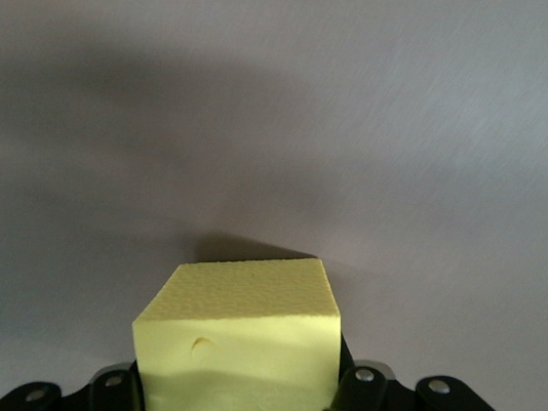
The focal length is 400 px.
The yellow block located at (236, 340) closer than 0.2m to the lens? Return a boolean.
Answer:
True
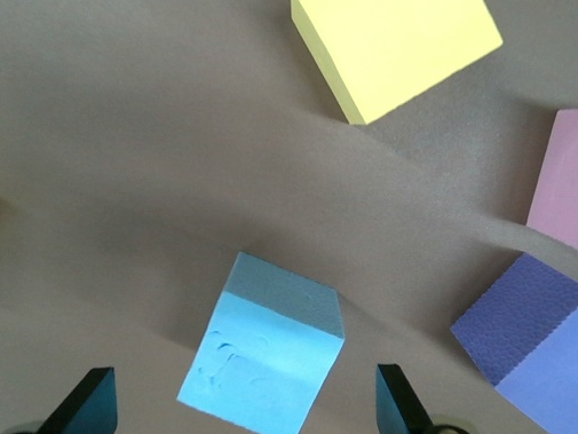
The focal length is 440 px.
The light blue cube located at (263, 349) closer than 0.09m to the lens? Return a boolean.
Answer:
False
